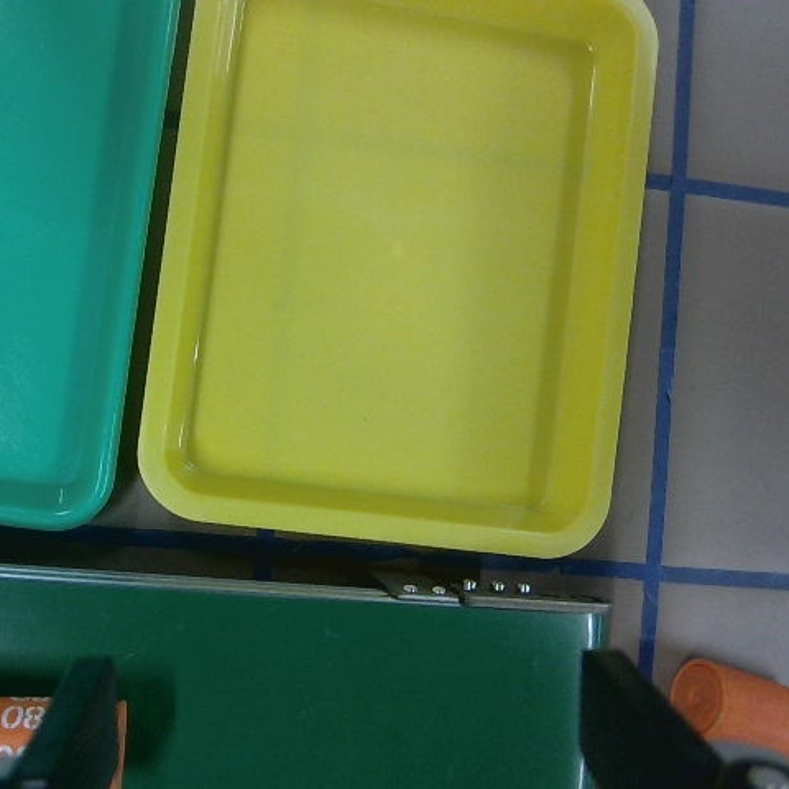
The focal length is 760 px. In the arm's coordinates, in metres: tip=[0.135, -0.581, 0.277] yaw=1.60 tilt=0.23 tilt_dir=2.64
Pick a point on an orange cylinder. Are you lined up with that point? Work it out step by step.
Orange cylinder: at (733, 705)
Where the gripper would land: (253, 539)
Offset right in the image ≈ 0.267 m
Offset up in the image ≈ -0.099 m
Image right, in the arm's axes = (cos(yaw), sin(yaw)) = (cos(1.60), sin(1.60)) = (-0.029, 1.000)
Image up, in the arm's axes = (-sin(yaw), cos(yaw)) = (-1.000, -0.029)
Move = offset right · image right + offset up · image up = 0.267 · (-0.029, 1.000) + (-0.099) · (-1.000, -0.029) = (0.091, 0.270) m
Goal = tip + move = (0.135, -0.581) + (0.091, 0.270) = (0.226, -0.311) m
Distance to move = √(0.091² + 0.270²) = 0.285 m
Lined up (within 0.02 m)? 0.285 ≥ 0.02, so no
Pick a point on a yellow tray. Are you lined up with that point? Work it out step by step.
Yellow tray: at (401, 258)
Where the gripper would land: (253, 539)
Offset right in the image ≈ 0.089 m
Offset up in the image ≈ 0.159 m
Image right, in the arm's axes = (cos(yaw), sin(yaw)) = (cos(1.60), sin(1.60)) = (-0.029, 1.000)
Image up, in the arm's axes = (-sin(yaw), cos(yaw)) = (-1.000, -0.029)
Move = offset right · image right + offset up · image up = 0.089 · (-0.029, 1.000) + 0.159 · (-1.000, -0.029) = (-0.162, 0.084) m
Goal = tip + move = (0.135, -0.581) + (-0.162, 0.084) = (-0.027, -0.497) m
Distance to move = √((-0.162)² + 0.084²) = 0.182 m
Lined up (within 0.02 m)? 0.182 ≥ 0.02, so no
